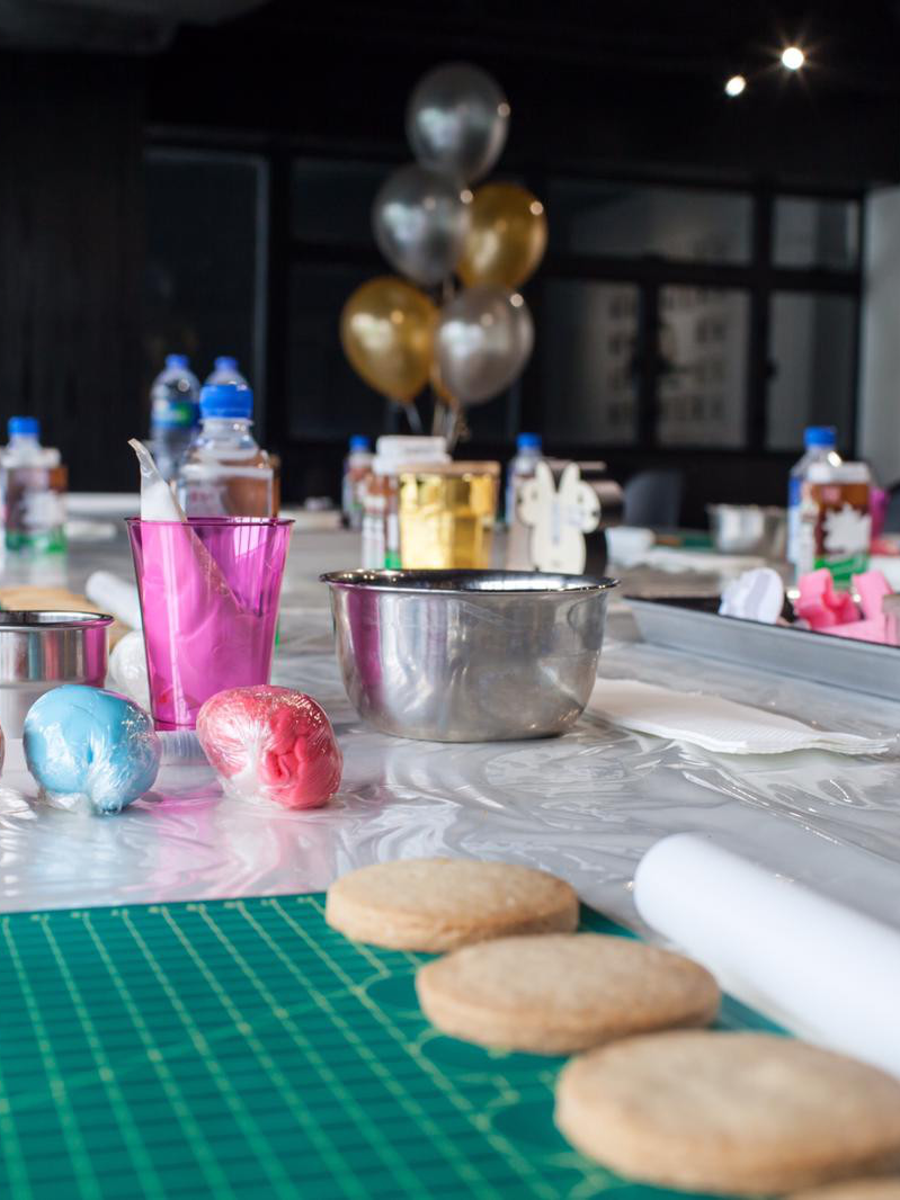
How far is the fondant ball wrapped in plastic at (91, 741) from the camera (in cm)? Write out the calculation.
Edges: (23, 751), (161, 751)
Physical size ≈ 5.9 cm
Apparent size = 161 - 23 = 138 px
Focal length ≈ 1480 px
Distance from the camera = focal length · physical size / apparent size = 1480 · 5.9 / 138 = 63.3 cm
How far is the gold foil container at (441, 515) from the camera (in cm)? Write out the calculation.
Edges: (447, 462), (447, 569)
Physical size ≈ 10.0 cm
Apparent size = 569 - 462 = 107 px
Distance from the camera = focal length · physical size / apparent size = 1480 · 10.0 / 107 = 138.3 cm
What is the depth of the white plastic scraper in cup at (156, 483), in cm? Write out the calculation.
Edges: (140, 440), (152, 521)
Physical size ≈ 4.1 cm
Apparent size = √((152 - 140)² + (521 - 440)²) = 82 px
Distance from the camera = focal length · physical size / apparent size = 1480 · 4.1 / 82 = 74.0 cm
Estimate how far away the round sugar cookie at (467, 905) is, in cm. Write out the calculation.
Edges: (325, 905), (579, 905)
Physical size ≈ 8.0 cm
Apparent size = 579 - 325 = 254 px
Distance from the camera = focal length · physical size / apparent size = 1480 · 8.0 / 254 = 46.6 cm
